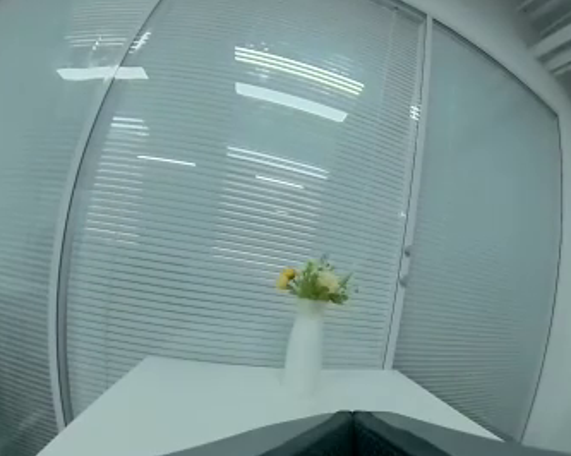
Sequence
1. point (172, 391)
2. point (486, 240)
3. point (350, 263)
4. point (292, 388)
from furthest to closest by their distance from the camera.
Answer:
point (486, 240), point (350, 263), point (292, 388), point (172, 391)

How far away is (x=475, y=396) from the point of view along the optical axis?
749mm

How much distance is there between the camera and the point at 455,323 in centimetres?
79.3

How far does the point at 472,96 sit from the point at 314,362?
1.309 metres

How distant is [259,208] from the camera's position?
2.539 ft

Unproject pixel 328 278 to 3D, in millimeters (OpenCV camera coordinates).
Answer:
(94, 113, 569)

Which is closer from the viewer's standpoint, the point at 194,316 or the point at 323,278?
the point at 323,278

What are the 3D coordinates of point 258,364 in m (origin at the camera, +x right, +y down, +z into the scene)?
(-0.094, 0.390, 0.696)

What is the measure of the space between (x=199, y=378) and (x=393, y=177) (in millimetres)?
839

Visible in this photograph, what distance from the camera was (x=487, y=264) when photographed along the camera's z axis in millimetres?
852

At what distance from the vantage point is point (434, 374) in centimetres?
75.0

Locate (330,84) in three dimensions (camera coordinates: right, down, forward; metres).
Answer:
(0.134, -0.501, 0.869)

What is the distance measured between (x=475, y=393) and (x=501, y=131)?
1.260m

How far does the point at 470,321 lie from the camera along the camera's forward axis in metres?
0.801

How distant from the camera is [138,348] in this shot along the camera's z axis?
67.1cm

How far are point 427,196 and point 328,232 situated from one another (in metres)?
0.414

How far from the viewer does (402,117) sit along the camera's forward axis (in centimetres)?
89.1

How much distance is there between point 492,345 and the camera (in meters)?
0.798

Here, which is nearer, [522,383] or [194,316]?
[194,316]

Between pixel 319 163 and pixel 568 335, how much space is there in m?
1.518

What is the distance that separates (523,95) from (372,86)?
106.0 centimetres

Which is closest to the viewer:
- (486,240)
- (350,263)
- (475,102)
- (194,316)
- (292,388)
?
(292,388)

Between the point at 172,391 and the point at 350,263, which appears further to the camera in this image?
the point at 350,263
